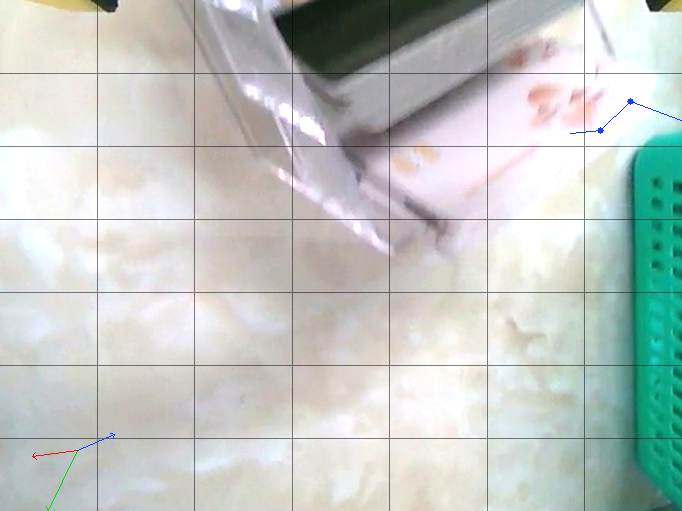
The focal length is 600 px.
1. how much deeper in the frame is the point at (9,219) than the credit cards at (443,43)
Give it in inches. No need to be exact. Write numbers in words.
One inch.
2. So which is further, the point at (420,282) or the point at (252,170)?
The point at (420,282).
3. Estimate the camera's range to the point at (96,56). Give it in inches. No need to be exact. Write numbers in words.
Seven inches.
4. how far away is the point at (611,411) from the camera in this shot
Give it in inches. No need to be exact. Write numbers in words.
Thirteen inches.
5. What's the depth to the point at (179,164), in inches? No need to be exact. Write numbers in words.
Seven inches.
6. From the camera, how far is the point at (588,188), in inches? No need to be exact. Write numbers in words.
Eleven inches.
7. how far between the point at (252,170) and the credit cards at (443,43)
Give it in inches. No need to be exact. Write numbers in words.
Three inches.
